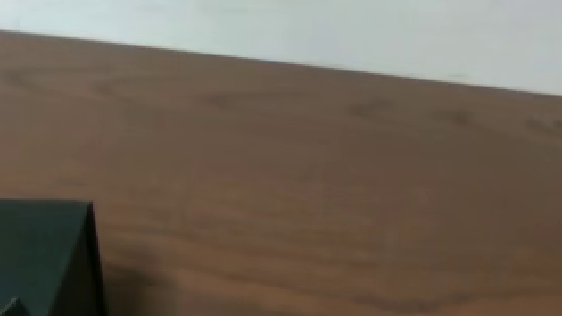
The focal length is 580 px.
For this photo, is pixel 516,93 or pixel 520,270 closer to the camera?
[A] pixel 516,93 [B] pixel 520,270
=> B
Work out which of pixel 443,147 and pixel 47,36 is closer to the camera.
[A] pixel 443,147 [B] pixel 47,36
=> A
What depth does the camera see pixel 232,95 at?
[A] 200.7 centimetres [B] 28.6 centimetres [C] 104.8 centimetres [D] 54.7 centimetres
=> D
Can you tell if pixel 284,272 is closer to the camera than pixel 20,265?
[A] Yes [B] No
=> B
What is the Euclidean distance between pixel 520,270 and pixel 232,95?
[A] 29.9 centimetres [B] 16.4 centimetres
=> A
